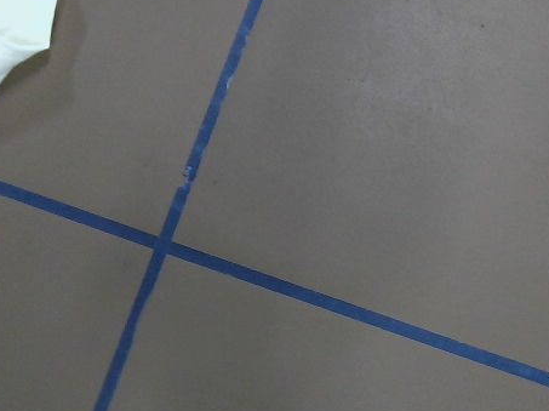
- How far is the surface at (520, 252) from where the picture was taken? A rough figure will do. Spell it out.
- four hundred nine millimetres
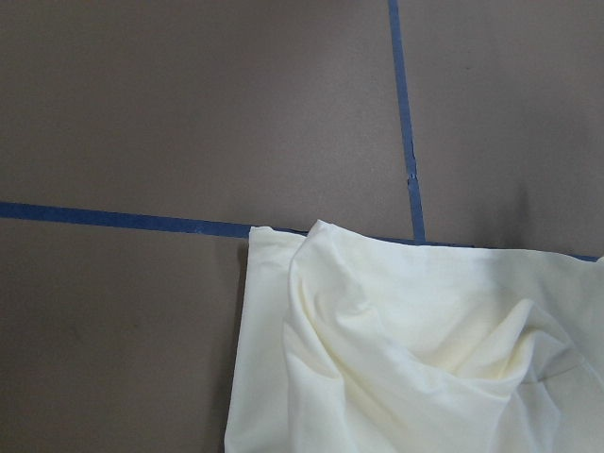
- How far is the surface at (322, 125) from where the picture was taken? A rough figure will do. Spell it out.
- three hundred fifty-three millimetres
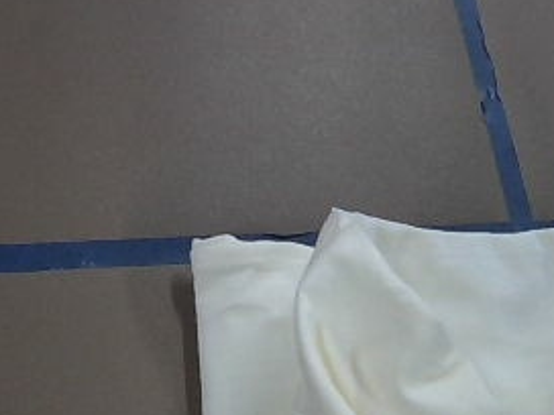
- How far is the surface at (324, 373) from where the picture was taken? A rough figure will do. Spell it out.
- two hundred eighty-six millimetres
